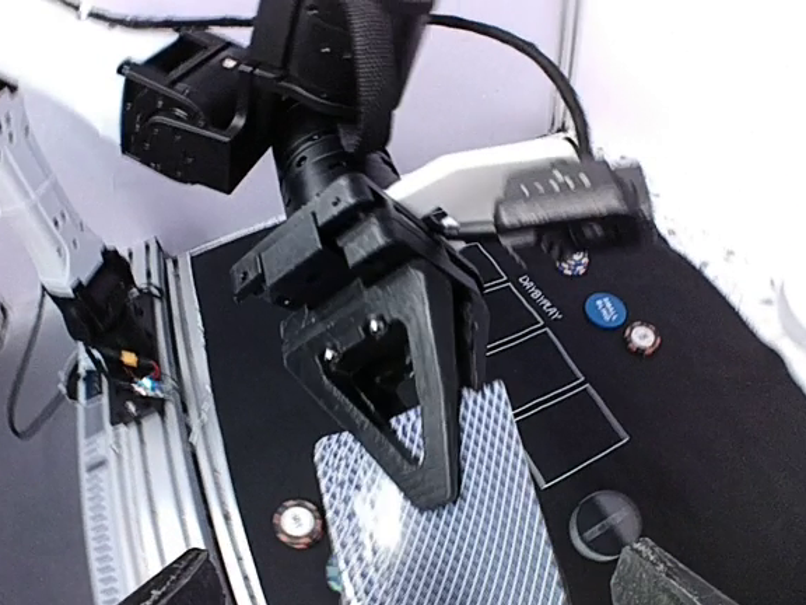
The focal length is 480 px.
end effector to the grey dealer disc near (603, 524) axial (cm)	19.2
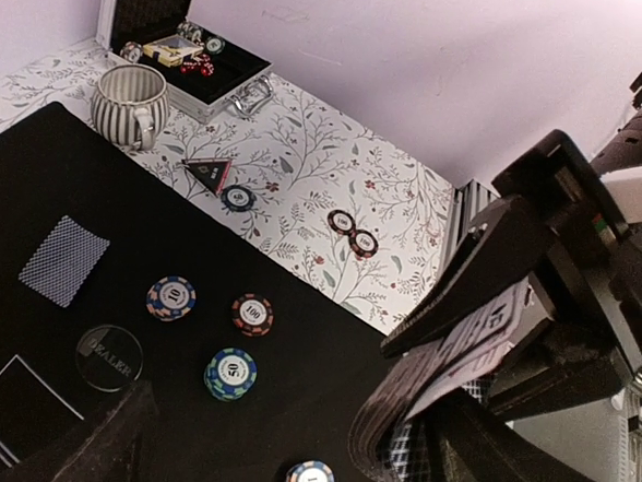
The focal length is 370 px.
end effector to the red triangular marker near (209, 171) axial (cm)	37.0
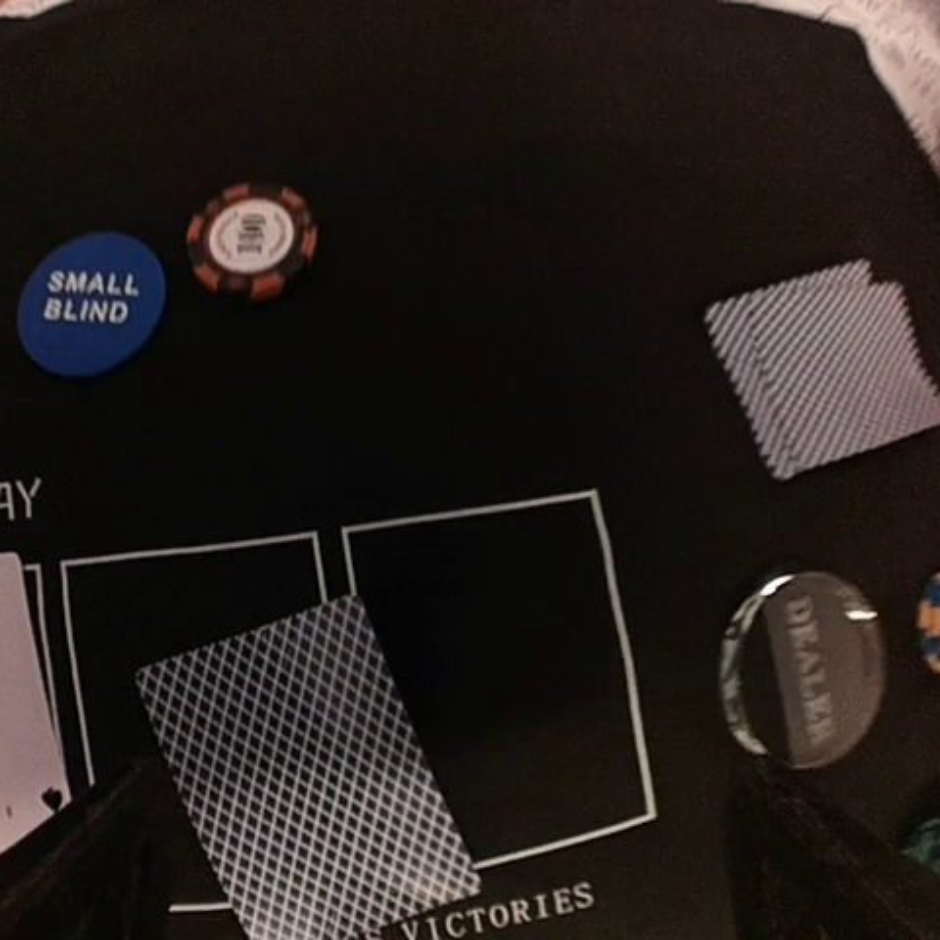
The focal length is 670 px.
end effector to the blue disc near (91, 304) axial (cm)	11.4
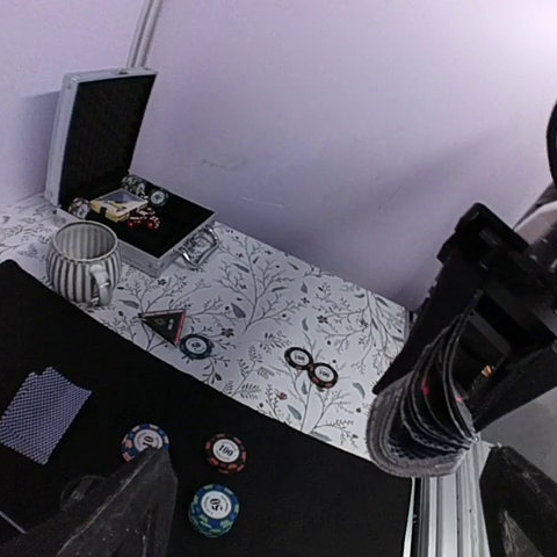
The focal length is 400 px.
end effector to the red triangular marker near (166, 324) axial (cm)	33.3
